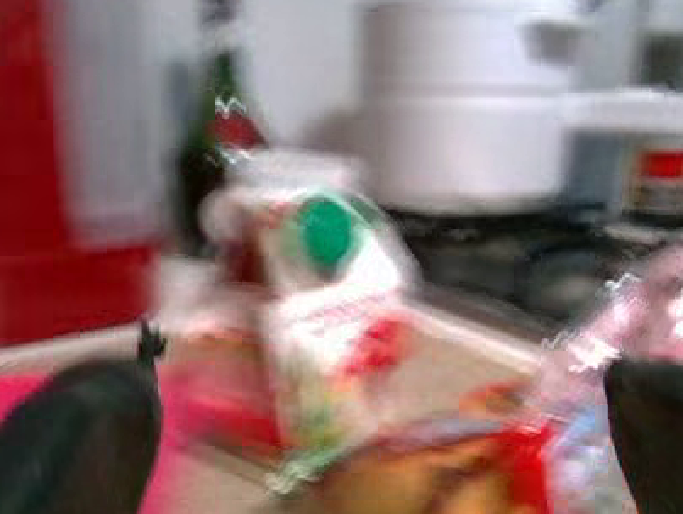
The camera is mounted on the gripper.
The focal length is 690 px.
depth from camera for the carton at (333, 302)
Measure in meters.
0.267 m

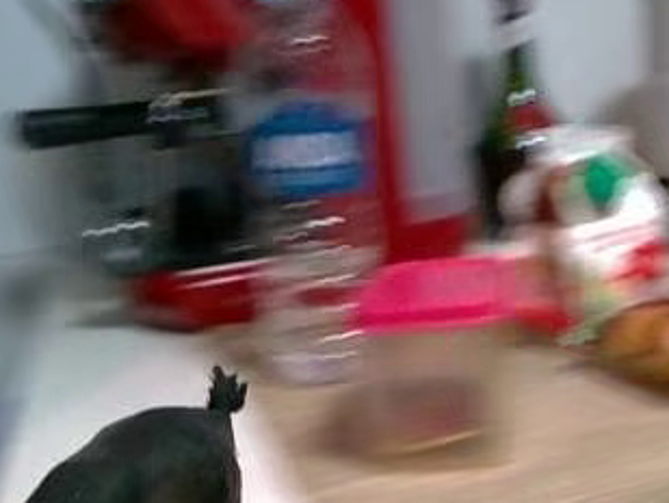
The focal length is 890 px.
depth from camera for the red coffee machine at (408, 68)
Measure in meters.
0.634 m

